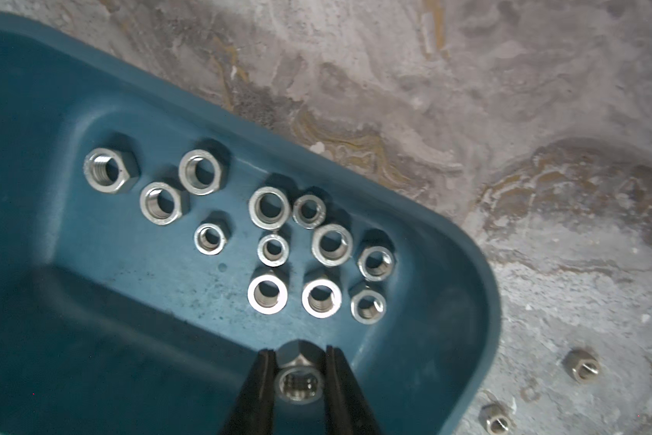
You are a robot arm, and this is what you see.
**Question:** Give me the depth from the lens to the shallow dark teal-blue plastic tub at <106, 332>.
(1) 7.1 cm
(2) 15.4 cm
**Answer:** 2

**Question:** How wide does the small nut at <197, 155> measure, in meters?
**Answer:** 0.025 m.

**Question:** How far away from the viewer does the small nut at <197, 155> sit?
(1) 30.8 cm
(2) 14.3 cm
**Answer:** 2

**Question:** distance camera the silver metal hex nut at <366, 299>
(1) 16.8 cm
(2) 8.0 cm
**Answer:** 1

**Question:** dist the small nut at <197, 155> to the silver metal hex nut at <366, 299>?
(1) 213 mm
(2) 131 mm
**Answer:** 2

